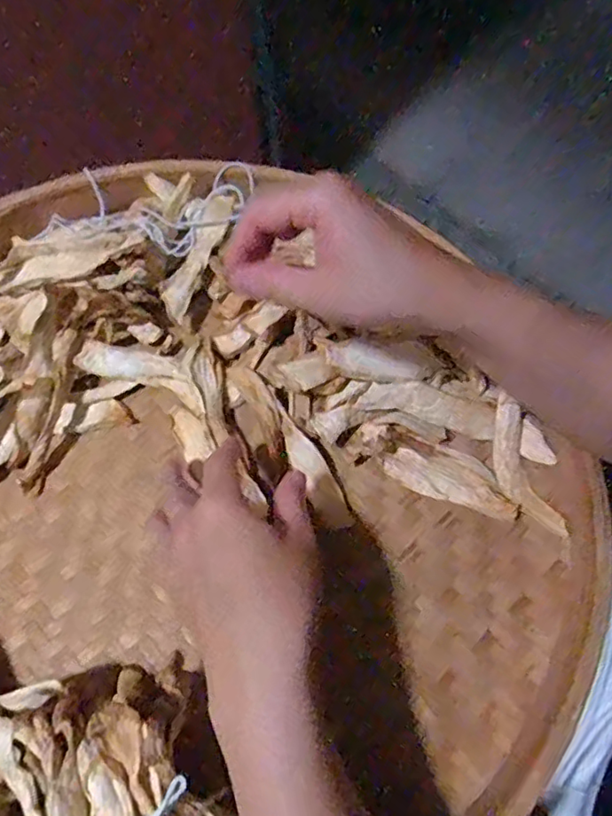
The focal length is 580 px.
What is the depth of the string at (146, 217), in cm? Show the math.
Edge pixels: (32, 241), (253, 176)
Actual span: about 18.7 cm
Span in the image = sqrt((253 - 32)^2 + (241 - 176)^2) = 230 px
Distance = focal length * actual span / span in the image = 580 * 18.7 / 230 = 47.2 cm
